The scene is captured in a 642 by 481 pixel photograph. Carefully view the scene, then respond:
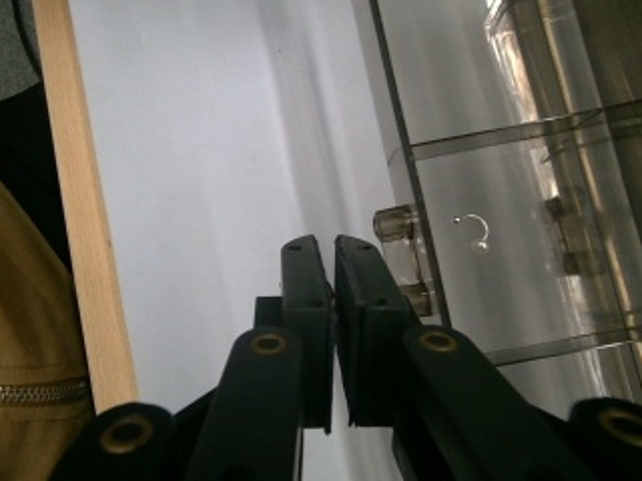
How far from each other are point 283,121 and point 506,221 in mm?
105

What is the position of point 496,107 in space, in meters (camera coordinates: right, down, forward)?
(0.077, -0.059, 0.197)

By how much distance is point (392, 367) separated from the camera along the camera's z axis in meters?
0.079

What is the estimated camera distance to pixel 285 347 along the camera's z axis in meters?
0.069

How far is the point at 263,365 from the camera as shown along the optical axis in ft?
0.213

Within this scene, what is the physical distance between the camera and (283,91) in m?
0.190

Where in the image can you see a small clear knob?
[400,253]

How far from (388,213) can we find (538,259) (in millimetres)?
90

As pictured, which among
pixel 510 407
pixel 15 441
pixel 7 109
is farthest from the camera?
pixel 7 109

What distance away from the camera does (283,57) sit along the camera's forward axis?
0.630 feet

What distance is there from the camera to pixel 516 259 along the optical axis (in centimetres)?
19.0

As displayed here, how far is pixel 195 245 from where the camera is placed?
0.180 meters

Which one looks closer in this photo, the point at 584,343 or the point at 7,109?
the point at 584,343

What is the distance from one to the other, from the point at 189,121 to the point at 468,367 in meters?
0.160

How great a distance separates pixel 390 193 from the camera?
18.9 centimetres

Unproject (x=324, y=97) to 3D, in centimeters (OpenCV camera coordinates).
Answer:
(0.1, -6.3, 19.2)

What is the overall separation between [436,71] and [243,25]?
88mm

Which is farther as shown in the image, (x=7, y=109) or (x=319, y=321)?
(x=7, y=109)
